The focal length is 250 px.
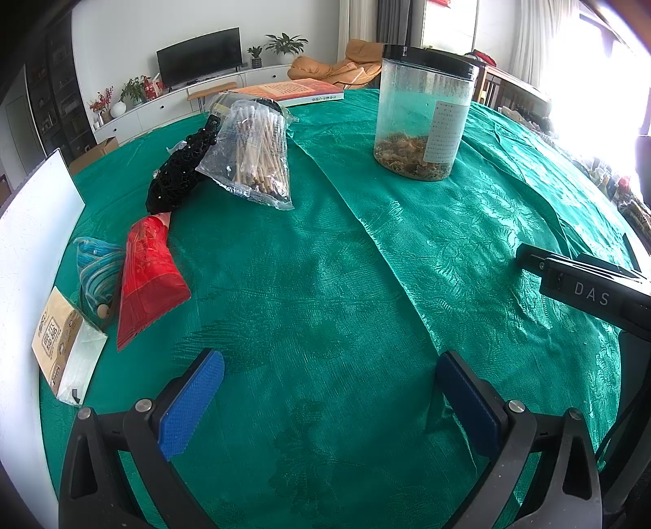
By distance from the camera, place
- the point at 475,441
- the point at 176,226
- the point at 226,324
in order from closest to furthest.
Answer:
the point at 475,441, the point at 226,324, the point at 176,226

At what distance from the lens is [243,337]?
0.393 ft

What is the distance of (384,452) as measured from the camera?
9.0cm

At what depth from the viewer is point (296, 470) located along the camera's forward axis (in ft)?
0.278

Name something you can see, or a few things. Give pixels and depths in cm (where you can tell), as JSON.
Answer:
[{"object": "tan tissue pack", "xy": [65, 346]}, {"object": "black lid", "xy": [430, 61]}, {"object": "black lacy cloth", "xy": [179, 175], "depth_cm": 15.1}, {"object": "book", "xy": [293, 92], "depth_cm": 35.4}, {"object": "red plastic pack", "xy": [149, 277]}, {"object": "bluish bag", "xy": [96, 265]}]

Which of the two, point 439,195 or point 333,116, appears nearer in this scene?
point 439,195

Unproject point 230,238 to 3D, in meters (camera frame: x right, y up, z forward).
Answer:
(-0.066, 0.027, 0.155)

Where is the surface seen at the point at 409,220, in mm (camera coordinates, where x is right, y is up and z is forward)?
(58, 43, 174)

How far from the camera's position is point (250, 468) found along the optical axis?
0.275ft

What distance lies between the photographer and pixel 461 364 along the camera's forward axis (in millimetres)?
90

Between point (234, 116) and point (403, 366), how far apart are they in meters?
0.234

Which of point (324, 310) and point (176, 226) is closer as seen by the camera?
point (324, 310)

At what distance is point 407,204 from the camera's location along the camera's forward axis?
185 millimetres

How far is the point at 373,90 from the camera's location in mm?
461

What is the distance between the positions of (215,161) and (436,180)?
191 mm

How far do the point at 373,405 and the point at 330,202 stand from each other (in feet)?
0.457

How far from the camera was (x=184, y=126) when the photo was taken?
0.343 meters

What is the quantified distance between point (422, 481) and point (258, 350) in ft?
0.331
